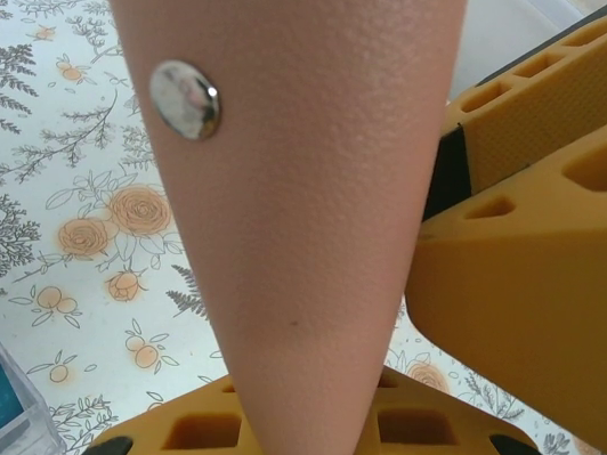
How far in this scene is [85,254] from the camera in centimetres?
26.4

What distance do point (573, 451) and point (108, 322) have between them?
36.5 centimetres

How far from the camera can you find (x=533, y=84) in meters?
0.079

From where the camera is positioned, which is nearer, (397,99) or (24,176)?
(397,99)

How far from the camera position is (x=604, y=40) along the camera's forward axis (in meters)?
0.077

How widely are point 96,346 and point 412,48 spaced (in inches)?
9.83

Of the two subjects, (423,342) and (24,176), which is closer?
(24,176)

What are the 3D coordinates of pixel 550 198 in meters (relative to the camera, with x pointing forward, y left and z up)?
(0.051, -0.028, 0.003)

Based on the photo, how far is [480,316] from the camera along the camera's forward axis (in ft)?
0.188

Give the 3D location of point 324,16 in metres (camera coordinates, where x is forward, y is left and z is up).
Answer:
(0.032, -0.002, 0.015)

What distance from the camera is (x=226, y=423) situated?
7.1 cm

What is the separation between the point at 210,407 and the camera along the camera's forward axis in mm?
73

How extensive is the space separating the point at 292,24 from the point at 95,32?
0.409 m

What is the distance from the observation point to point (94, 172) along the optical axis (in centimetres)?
29.8

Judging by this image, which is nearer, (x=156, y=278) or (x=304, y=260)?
(x=304, y=260)

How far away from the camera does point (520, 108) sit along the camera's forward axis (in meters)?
0.081

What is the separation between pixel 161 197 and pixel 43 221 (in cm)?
7.5

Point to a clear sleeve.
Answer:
(21,436)
